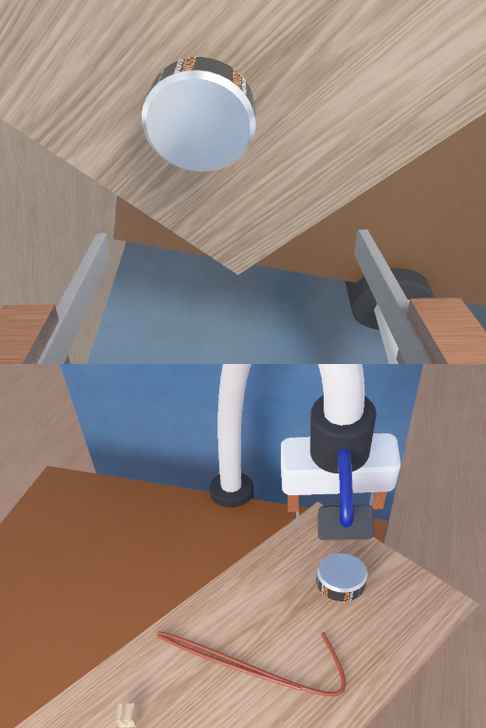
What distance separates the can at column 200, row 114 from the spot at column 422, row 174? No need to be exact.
About 0.21 meters

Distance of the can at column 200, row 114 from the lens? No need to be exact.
About 0.30 meters

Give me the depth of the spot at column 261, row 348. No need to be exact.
About 0.56 meters

